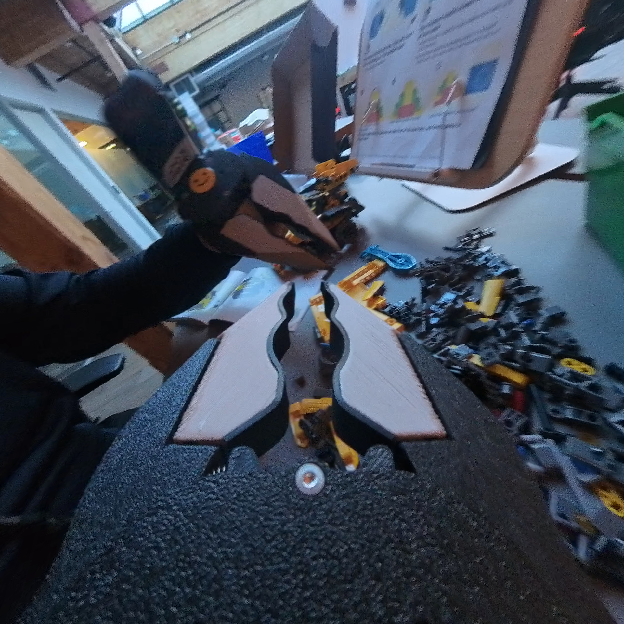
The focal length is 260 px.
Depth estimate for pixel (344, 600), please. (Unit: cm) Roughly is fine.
4 cm
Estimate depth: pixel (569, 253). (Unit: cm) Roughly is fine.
24 cm
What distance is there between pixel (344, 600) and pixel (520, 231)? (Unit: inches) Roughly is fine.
14 in
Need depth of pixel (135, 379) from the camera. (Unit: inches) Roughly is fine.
70 in
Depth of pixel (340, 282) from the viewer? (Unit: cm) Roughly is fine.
35 cm
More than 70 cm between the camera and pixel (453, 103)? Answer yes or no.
no
